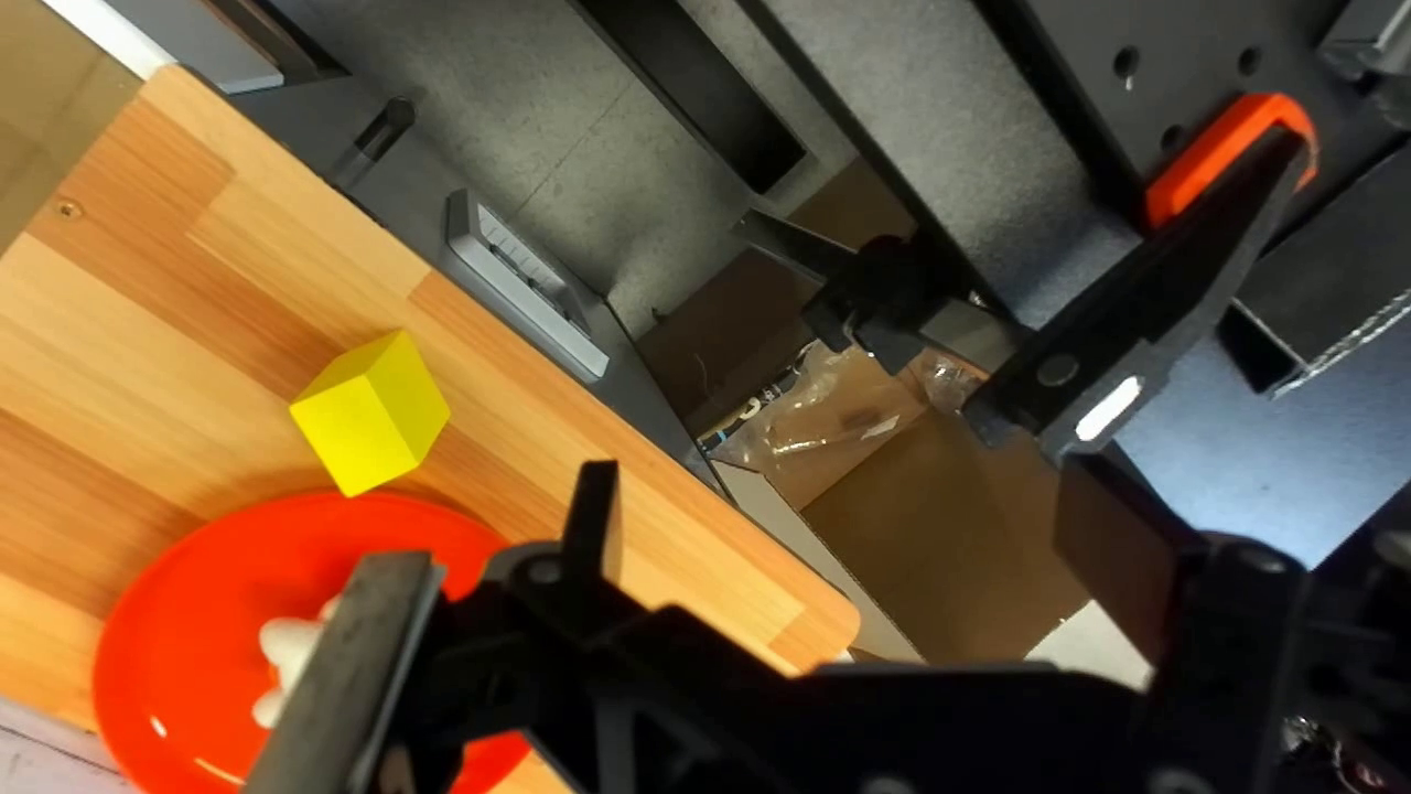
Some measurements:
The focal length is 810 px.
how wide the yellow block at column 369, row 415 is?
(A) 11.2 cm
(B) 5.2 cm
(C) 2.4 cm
B
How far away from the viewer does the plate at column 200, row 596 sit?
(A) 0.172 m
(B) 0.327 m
B
